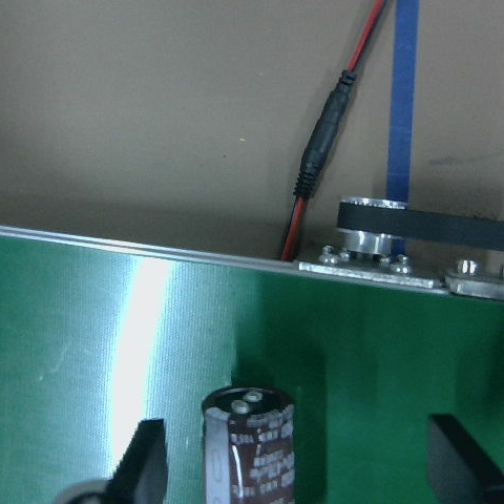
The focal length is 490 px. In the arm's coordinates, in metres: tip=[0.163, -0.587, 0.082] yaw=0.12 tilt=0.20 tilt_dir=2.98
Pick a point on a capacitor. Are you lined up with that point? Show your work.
Capacitor: at (249, 454)
Going straight down, the gripper lands at: (294, 431)
Offset right in the image ≈ -0.012 m
Offset up in the image ≈ 0.000 m
Image right, in the arm's axes = (cos(yaw), sin(yaw)) = (cos(0.12), sin(0.12)) = (0.993, 0.120)
Image up, in the arm's axes = (-sin(yaw), cos(yaw)) = (-0.120, 0.993)
Move = offset right · image right + offset up · image up = -0.012 · (0.993, 0.120) + 0.000 · (-0.120, 0.993) = (-0.012, -0.001) m
Target = tip + move = (0.163, -0.587) + (-0.012, -0.001) = (0.151, -0.588) m
Length of the move = √((-0.012)² + (-0.001)²) = 0.012 m
Lined up (within 0.02 m)? 0.012 < 0.02, so yes
